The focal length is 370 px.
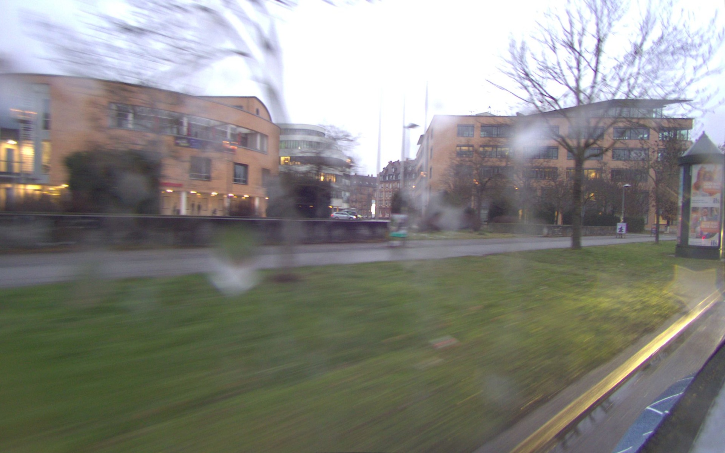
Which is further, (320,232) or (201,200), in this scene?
(201,200)

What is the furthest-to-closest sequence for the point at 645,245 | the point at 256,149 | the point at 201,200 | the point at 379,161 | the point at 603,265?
the point at 256,149
the point at 201,200
the point at 379,161
the point at 645,245
the point at 603,265

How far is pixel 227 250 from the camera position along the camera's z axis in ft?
35.5

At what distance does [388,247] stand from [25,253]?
990 cm

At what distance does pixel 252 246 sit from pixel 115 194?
26.1 feet

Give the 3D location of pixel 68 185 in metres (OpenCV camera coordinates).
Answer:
(-12.18, -1.48, 15.77)

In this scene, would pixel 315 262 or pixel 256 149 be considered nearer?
pixel 315 262

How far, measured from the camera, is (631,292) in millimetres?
7197

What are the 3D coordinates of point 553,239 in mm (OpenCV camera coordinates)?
(11844, 1019, 22639)

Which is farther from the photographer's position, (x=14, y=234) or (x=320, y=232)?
(x=320, y=232)

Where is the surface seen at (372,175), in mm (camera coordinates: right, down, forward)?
(919, -2774, 23309)

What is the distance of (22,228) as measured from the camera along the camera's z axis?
8941mm

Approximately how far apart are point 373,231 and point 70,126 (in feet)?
114

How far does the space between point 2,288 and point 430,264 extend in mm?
7919

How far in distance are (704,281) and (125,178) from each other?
1938 centimetres

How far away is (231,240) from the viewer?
1221cm

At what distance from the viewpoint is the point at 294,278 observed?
6.22 m

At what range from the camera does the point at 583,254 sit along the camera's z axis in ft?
44.5

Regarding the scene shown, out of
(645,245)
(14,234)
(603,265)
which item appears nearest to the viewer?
(14,234)

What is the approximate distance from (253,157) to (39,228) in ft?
127

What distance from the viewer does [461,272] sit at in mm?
8562

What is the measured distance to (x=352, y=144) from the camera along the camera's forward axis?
784 inches

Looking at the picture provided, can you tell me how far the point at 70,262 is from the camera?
7.71m
